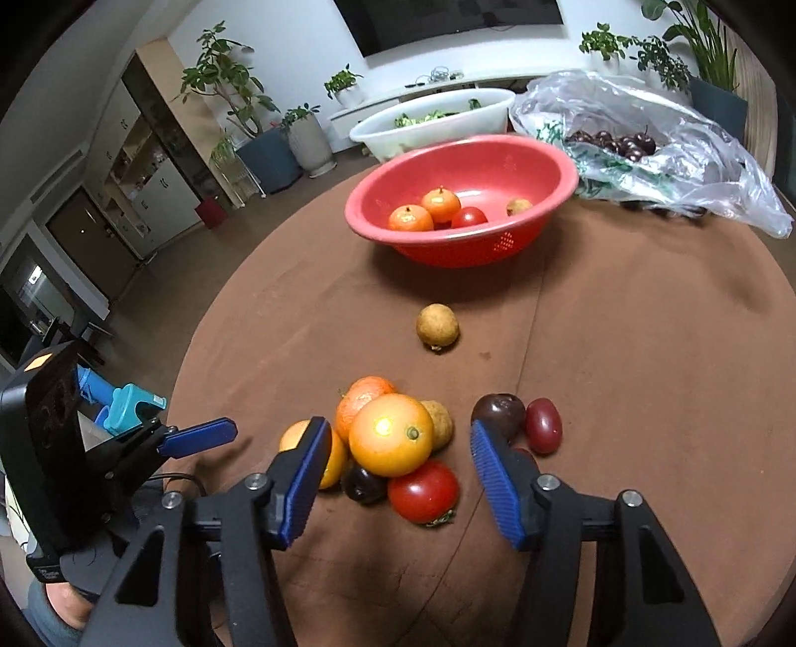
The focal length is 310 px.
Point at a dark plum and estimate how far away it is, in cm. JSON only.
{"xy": [499, 411], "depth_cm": 13.2}
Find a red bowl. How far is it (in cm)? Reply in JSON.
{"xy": [557, 169], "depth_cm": 18.8}
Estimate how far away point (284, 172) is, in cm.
205.3
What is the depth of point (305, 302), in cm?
27.4
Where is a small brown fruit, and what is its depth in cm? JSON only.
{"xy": [437, 324], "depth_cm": 18.1}
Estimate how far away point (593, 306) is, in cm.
17.0
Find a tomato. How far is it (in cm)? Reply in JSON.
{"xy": [424, 491], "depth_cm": 12.1}
